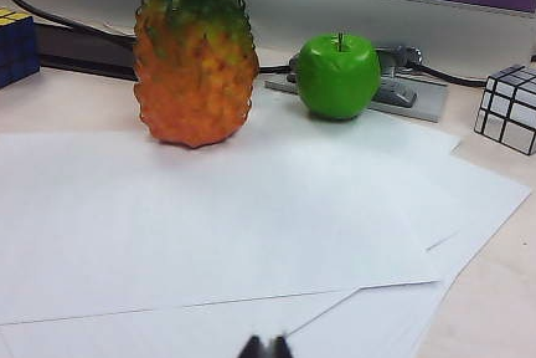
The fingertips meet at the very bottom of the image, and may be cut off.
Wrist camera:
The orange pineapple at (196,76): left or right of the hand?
left
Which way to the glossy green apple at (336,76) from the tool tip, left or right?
Right, no doubt.
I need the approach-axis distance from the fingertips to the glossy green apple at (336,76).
0.380 meters from the fingertips.
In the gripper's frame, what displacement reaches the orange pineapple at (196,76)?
The gripper should go 0.090 meters left, 0.111 meters down and 0.318 meters forward.
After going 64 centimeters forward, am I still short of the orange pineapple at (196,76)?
Nope
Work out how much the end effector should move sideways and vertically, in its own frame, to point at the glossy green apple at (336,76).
You'd move 0.017 meters right and 0.141 meters down.
